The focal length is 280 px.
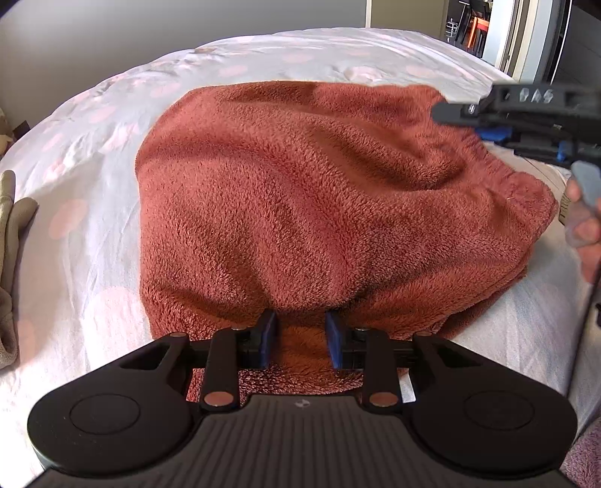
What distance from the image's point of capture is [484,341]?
17.3cm

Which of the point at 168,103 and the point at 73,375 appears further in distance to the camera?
the point at 168,103

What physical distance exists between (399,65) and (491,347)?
0.580m

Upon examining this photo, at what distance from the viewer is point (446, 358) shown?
0.079 m

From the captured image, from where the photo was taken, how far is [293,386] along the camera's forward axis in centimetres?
13.0

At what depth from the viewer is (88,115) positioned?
46.1 centimetres

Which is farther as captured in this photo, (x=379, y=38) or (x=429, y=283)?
(x=379, y=38)

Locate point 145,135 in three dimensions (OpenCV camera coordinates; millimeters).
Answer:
(-234, -176, 355)

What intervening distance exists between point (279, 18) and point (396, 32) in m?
0.816

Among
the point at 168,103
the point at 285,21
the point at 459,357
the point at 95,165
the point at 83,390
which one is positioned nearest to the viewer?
the point at 83,390

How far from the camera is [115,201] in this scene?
0.277 metres

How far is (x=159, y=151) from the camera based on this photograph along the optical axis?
0.167 m

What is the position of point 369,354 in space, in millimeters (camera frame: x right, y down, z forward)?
(21, 32, 82)

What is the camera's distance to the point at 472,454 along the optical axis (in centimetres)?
3.7

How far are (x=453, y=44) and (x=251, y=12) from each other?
9.121 ft

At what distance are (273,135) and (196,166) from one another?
0.158 ft

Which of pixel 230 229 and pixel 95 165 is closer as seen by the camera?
pixel 230 229

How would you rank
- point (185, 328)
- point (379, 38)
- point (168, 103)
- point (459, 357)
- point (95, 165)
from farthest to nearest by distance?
point (379, 38)
point (168, 103)
point (95, 165)
point (185, 328)
point (459, 357)

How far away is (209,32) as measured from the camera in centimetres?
112.9

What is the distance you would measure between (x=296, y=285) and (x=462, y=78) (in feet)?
2.117

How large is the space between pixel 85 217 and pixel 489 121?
406 mm

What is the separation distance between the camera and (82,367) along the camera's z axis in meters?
0.171

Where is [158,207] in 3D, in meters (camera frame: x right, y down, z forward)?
(-0.082, -0.026, 0.148)
